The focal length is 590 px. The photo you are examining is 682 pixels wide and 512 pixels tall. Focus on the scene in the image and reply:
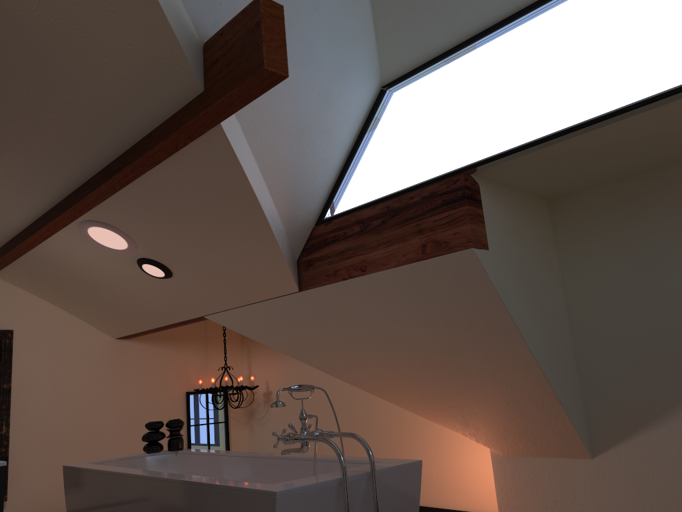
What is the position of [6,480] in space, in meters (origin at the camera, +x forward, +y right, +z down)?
(4.46, -2.52, 1.51)

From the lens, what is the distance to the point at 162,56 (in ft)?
7.01

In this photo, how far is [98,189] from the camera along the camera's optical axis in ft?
9.59

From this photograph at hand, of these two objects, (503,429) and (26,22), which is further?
(503,429)

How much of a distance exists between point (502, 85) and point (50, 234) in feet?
9.04

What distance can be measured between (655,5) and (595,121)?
1.53ft

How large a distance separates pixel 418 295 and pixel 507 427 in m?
0.89

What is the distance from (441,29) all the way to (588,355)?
176 cm

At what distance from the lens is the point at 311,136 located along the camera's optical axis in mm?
2990

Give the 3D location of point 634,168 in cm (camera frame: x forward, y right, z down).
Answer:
(281, 140, -53)

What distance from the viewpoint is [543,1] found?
8.23 feet

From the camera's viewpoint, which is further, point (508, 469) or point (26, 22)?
point (508, 469)

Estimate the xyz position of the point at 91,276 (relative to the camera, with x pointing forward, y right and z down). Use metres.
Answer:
(4.19, -1.77, -0.02)

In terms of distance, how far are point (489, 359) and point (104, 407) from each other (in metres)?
3.60

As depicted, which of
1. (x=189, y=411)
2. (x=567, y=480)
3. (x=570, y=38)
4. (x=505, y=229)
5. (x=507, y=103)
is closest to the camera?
(x=570, y=38)

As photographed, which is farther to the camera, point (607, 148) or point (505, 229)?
point (505, 229)

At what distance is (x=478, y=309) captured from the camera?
2.79 meters

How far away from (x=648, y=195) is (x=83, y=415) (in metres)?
4.50

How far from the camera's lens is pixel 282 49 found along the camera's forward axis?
2039 millimetres

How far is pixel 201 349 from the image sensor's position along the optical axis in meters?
5.85

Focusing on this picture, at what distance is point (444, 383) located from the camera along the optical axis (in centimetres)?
322

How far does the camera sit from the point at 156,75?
223 centimetres

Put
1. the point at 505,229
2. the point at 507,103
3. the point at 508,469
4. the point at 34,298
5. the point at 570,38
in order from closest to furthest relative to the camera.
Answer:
the point at 570,38 → the point at 507,103 → the point at 505,229 → the point at 508,469 → the point at 34,298
